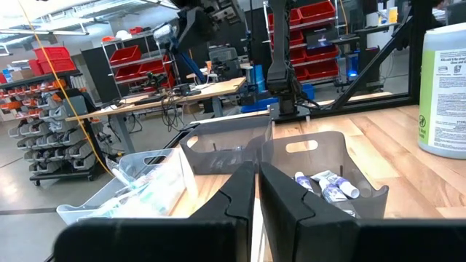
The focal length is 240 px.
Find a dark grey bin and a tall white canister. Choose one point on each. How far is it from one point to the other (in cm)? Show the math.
Dark grey bin: at (329, 157), depth ≈ 42.5 cm
Tall white canister: at (442, 105), depth ≈ 38.6 cm
Gap in the image plane ≈ 19.4 cm
Depth gap = 42.5 - 38.6 = 3.9 cm
Distance = √(gap in the image plane² + depth gap²) = √(19.4² + 3.9²) = 19.8 cm
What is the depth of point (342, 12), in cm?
356.7
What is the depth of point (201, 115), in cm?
376.5
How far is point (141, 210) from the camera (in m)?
0.329
